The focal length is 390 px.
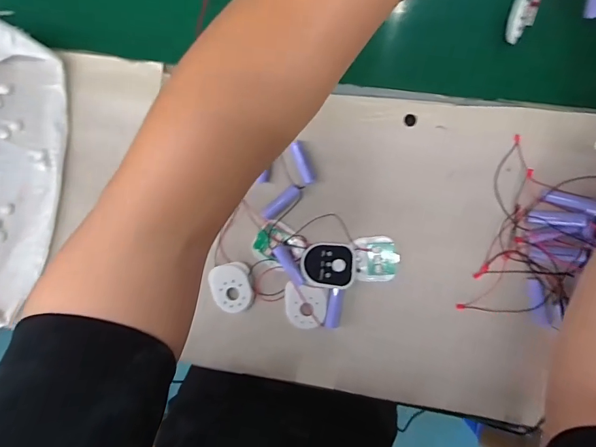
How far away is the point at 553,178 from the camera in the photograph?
44.2 centimetres

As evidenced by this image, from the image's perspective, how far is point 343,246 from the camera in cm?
44.0

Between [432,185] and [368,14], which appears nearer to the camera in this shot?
[368,14]

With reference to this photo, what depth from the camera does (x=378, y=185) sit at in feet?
1.495

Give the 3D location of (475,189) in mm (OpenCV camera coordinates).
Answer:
(191, -37, 439)

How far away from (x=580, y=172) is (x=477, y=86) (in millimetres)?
142

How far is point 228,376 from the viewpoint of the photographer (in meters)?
0.568

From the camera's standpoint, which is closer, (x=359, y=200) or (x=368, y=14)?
(x=368, y=14)

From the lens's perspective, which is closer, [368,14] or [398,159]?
[368,14]

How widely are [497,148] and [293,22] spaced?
32.6 cm

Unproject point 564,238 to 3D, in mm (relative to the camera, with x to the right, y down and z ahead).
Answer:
(277, 16, 429)

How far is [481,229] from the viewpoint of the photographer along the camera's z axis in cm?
43.9

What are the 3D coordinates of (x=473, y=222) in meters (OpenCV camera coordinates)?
(0.190, -0.001, 0.440)

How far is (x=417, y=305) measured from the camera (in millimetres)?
449

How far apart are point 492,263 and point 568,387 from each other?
145mm

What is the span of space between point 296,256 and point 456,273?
0.177 metres

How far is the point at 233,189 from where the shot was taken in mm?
212

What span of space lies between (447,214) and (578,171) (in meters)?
0.141

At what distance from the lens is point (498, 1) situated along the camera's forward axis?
0.430m

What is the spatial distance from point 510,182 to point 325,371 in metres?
0.291

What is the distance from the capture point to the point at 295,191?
0.443 m
